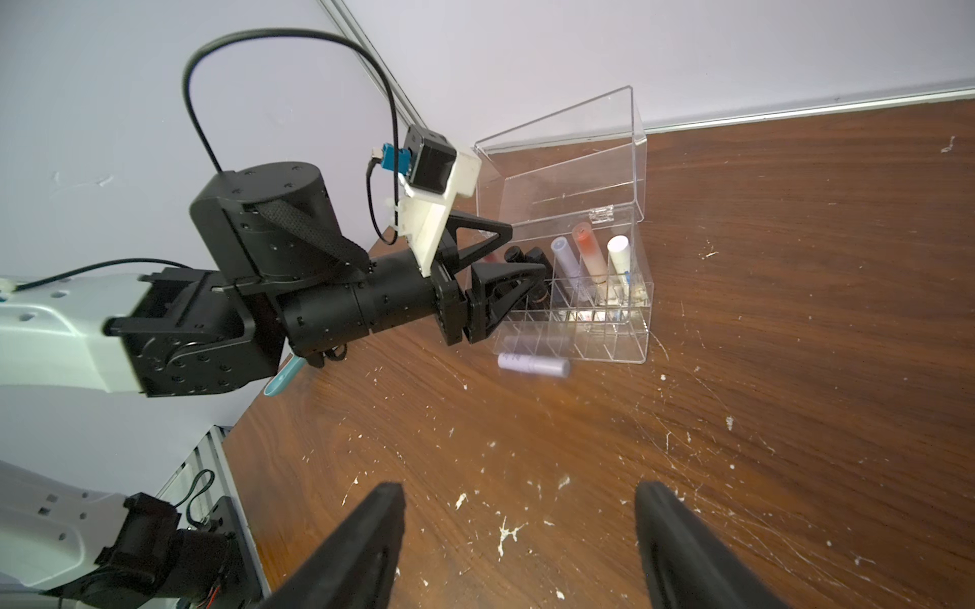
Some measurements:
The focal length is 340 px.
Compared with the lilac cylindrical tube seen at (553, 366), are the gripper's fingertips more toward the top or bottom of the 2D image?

Bottom

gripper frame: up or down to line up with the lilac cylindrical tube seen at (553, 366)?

Down

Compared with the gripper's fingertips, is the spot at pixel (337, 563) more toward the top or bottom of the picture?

Bottom

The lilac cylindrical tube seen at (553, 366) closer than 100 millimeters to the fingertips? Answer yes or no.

No

